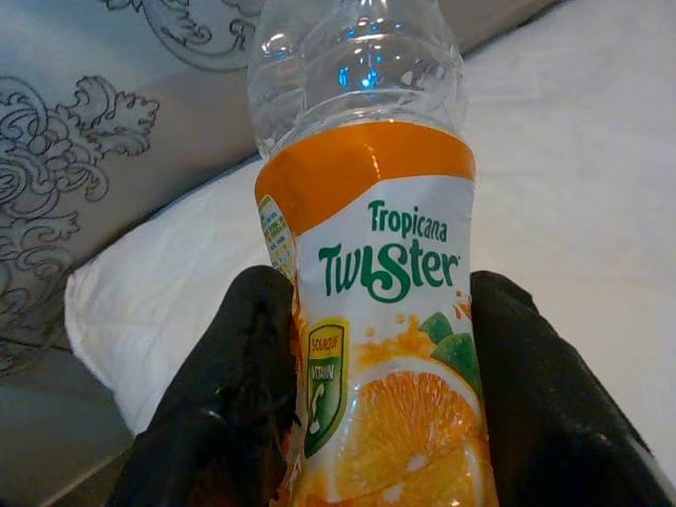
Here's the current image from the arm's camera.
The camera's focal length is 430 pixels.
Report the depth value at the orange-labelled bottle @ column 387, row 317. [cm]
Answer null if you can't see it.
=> Roughly 7.0 cm.
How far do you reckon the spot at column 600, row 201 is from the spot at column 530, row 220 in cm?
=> Roughly 4.9 cm.
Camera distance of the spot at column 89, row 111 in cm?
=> Roughly 32.0 cm.
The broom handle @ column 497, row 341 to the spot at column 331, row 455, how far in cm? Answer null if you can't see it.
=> null
